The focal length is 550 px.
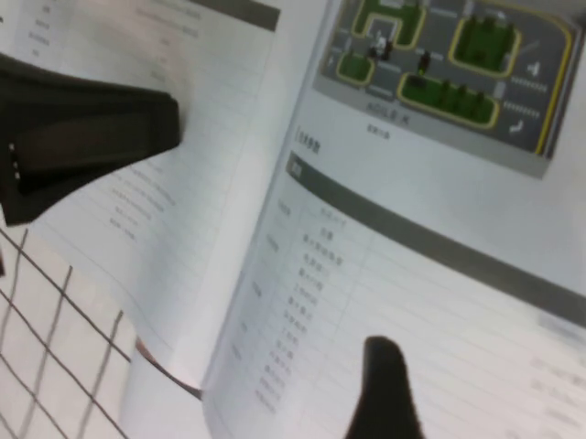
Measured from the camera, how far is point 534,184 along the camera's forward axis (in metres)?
0.137

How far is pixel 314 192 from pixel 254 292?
5.1cm

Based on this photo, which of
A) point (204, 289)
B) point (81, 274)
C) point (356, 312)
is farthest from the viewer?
point (81, 274)

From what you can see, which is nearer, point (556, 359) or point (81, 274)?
point (556, 359)

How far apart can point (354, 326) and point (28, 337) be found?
244 mm

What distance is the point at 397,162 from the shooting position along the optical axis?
0.514 feet

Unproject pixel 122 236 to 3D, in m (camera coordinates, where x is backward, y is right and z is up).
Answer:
(-0.263, -0.080, -0.002)

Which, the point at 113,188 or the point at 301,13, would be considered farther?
the point at 113,188

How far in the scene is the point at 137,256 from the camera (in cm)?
25.6

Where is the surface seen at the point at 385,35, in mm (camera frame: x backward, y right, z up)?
(-159, 27, 56)

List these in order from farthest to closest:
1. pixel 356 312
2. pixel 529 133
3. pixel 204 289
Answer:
pixel 204 289 → pixel 356 312 → pixel 529 133

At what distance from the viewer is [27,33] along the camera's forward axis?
0.971 feet

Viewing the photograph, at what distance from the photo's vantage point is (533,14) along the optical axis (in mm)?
134

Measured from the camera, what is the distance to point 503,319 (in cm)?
14.5

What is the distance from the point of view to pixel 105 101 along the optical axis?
0.654 ft

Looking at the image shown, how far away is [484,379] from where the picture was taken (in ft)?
0.492

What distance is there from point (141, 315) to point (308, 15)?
0.499ft

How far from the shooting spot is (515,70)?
0.137m

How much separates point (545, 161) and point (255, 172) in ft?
0.342

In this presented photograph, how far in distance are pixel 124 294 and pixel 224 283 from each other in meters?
0.068

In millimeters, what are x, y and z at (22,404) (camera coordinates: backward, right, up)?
(-350, -168, -109)

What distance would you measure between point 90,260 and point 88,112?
0.105 metres

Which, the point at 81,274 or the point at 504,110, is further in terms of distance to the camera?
the point at 81,274
